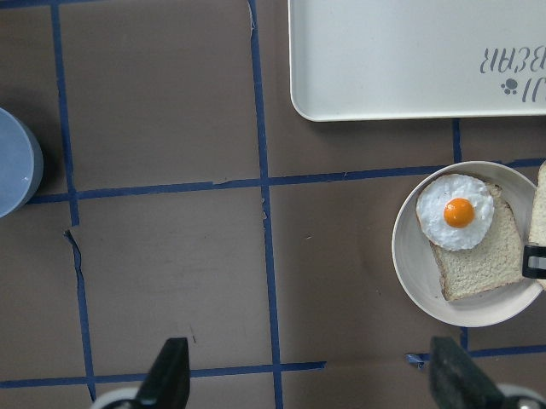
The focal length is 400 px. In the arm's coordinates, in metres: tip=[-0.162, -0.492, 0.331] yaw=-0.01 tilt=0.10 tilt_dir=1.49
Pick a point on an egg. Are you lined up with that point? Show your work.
Egg: at (455, 209)
Spot straight below the gripper: (286, 247)
Gap right in the image: about 0.195 m
Gap up in the image: about 0.046 m
Image right, in the arm's axes = (cos(yaw), sin(yaw)) = (cos(-0.01), sin(-0.01)) = (1.000, -0.010)
Image up, in the arm's axes = (-sin(yaw), cos(yaw)) = (0.010, 1.000)
Move = gap right * image right + gap up * image up = 0.195 * (1.000, -0.010) + 0.046 * (0.010, 1.000) = (0.195, 0.044) m
New position = tip + move = (-0.162, -0.492) + (0.195, 0.044) = (0.033, -0.448) m
Length of the move = sqrt(0.195^2 + 0.044^2) = 0.200 m
Lined up (within 0.02 m)? 0.200 >= 0.02, so no
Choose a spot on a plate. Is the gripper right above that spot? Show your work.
Plate: at (491, 307)
Spot straight below the gripper: (286, 247)
Gap right in the image: about 0.250 m
Gap up in the image: about -0.076 m
Image right, in the arm's axes = (cos(yaw), sin(yaw)) = (cos(-0.01), sin(-0.01)) = (1.000, -0.010)
Image up, in the arm's axes = (-sin(yaw), cos(yaw)) = (0.010, 1.000)
Move = gap right * image right + gap up * image up = 0.250 * (1.000, -0.010) + (-0.076) * (0.010, 1.000) = (0.249, -0.079) m
New position = tip + move = (-0.162, -0.492) + (0.249, -0.079) = (0.087, -0.571) m
Length of the move = sqrt(0.249^2 + (-0.079)^2) = 0.261 m
Lined up (within 0.02 m)? 0.261 >= 0.02, so no
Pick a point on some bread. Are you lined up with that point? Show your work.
Bread: at (490, 266)
Spot straight below the gripper: (286, 247)
Gap right in the image: about 0.244 m
Gap up in the image: about -0.024 m
Image right, in the arm's axes = (cos(yaw), sin(yaw)) = (cos(-0.01), sin(-0.01)) = (1.000, -0.010)
Image up, in the arm's axes = (-sin(yaw), cos(yaw)) = (0.010, 1.000)
Move = gap right * image right + gap up * image up = 0.244 * (1.000, -0.010) + (-0.024) * (0.010, 1.000) = (0.244, -0.026) m
New position = tip + move = (-0.162, -0.492) + (0.244, -0.026) = (0.082, -0.518) m
Length of the move = sqrt(0.244^2 + (-0.026)^2) = 0.245 m
Lined up (within 0.02 m)? 0.245 >= 0.02, so no
